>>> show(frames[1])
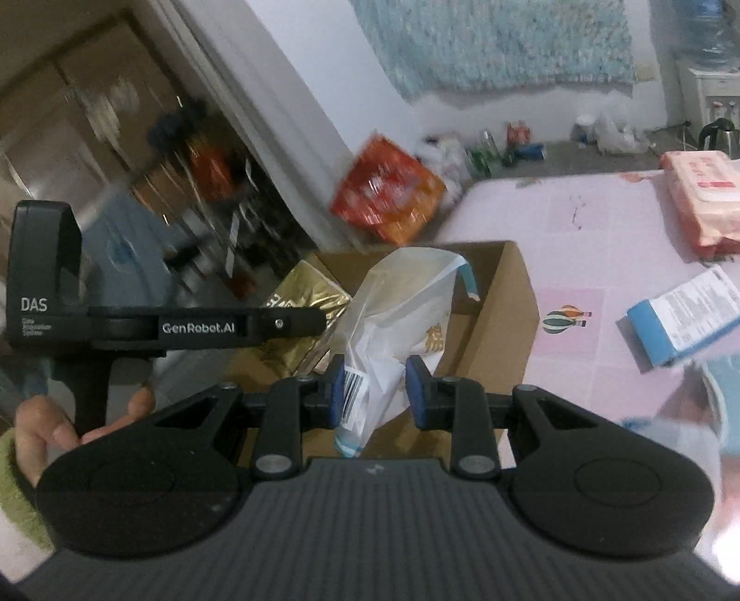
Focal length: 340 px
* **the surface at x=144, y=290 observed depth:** 2.18 m.
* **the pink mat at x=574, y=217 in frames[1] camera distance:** 0.46 m.
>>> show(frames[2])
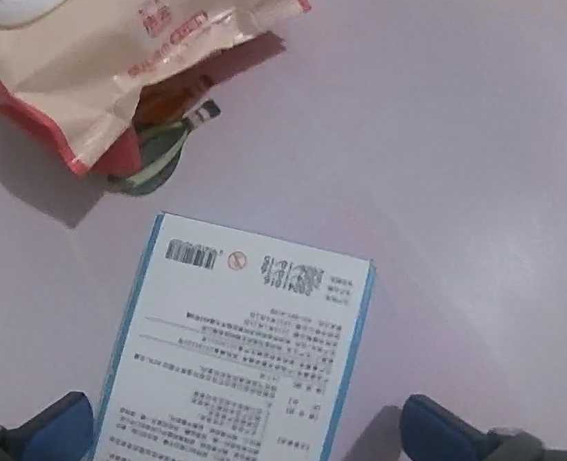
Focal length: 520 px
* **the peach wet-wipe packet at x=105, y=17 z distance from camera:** 0.15 m.
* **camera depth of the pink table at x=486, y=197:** 0.17 m.
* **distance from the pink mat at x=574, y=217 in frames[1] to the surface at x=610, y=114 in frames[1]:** 1.28 m.
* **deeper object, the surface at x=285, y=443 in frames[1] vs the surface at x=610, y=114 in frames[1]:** The surface at x=610, y=114 in frames[1].
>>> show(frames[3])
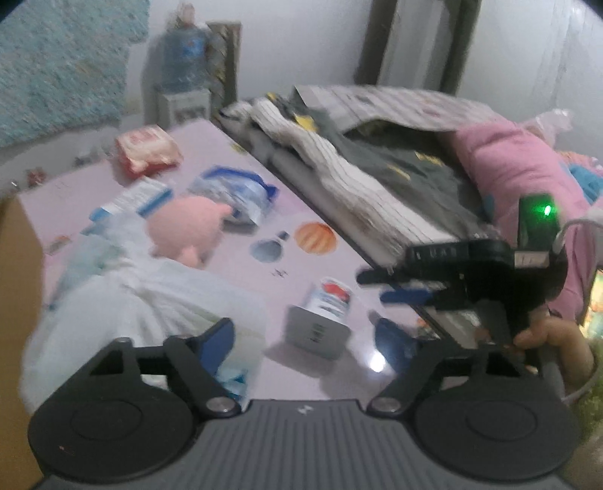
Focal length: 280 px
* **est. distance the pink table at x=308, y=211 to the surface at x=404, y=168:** 0.24 m.
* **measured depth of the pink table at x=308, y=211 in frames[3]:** 0.43 m.
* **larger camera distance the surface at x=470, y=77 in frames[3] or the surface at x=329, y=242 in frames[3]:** The surface at x=470, y=77 in frames[3].
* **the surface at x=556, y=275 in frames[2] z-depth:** 0.16 m.
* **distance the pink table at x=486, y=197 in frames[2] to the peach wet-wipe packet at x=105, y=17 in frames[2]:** 0.14 m.
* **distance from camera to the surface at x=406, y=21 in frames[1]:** 1.45 m.
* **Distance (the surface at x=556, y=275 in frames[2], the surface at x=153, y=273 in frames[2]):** 0.14 m.
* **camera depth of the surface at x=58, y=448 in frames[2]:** 0.10 m.
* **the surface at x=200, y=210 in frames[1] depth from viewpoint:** 2.47 m.
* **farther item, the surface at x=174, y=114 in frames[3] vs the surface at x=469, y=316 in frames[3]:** The surface at x=174, y=114 in frames[3].
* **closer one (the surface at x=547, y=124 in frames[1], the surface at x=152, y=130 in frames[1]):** The surface at x=547, y=124 in frames[1].
